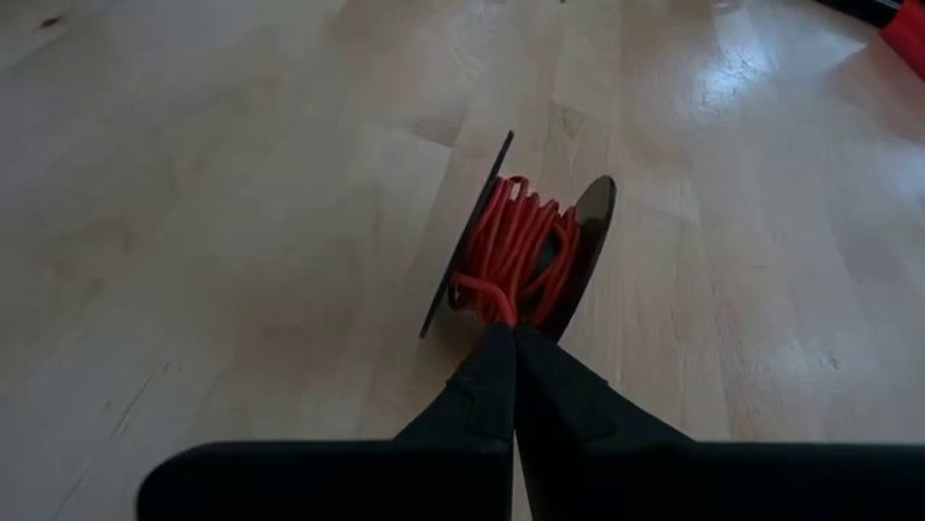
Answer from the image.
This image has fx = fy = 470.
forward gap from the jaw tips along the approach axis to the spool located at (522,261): 4 cm
